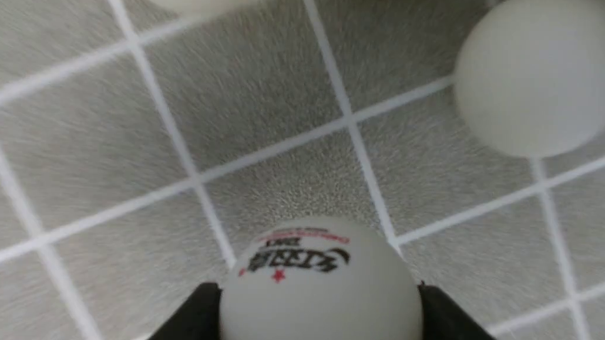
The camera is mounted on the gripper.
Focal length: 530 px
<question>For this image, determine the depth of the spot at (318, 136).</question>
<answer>Approximately 165 millimeters</answer>
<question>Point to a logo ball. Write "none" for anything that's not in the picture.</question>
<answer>(321, 309)</answer>
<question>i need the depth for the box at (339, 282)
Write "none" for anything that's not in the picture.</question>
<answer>none</answer>
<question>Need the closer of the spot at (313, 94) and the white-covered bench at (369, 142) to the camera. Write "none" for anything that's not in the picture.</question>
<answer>none</answer>
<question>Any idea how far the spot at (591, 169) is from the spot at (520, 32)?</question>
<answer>Approximately 64 millimeters</answer>
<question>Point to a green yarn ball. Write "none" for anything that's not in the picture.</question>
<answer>none</answer>
